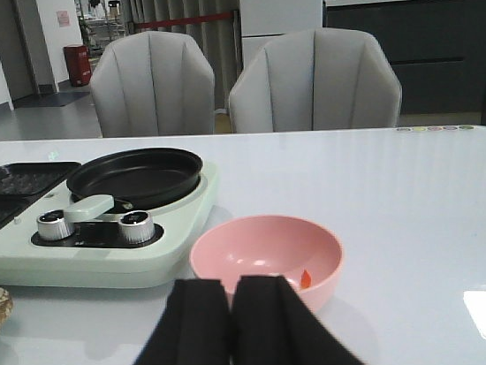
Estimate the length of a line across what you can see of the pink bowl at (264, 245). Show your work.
Physical span ≈ 12.6 cm
Edges: (191, 251), (339, 267)
Span in the image = √((339 − 191)² + (267 − 251)²) = 149 px
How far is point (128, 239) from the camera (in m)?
0.408
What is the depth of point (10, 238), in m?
0.437
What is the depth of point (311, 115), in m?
1.325
